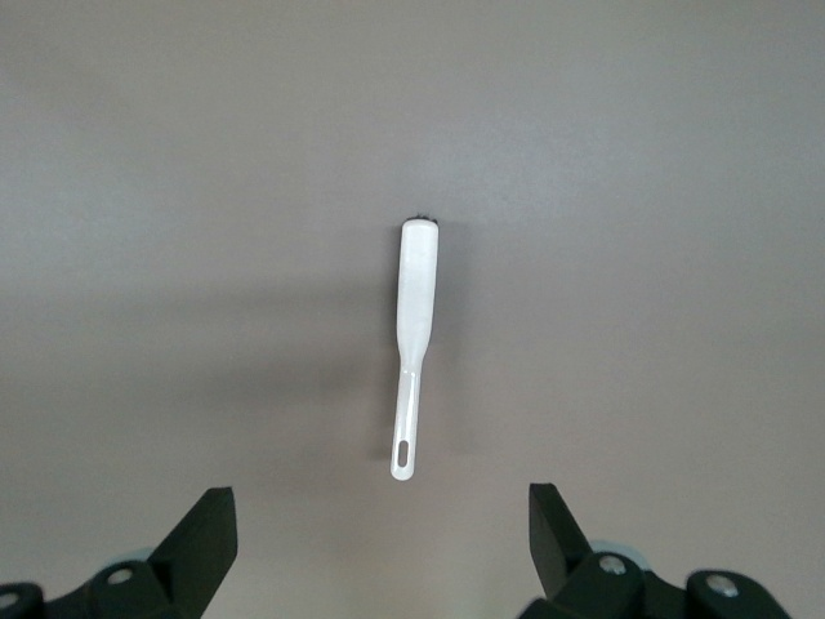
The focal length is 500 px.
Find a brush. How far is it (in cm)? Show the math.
Position in the image: (415, 324)
Endpoints: (403, 480), (420, 218)
Apparent size = sqrt((420 - 403)^2 + (480 - 218)^2) = 263 px
Real size: about 27.7 cm
Depth = focal length * real size / apparent size = 500 * 27.7 / 263 = 52.7 cm
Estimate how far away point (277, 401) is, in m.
0.607
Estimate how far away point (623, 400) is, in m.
0.595
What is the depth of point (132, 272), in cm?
58.4
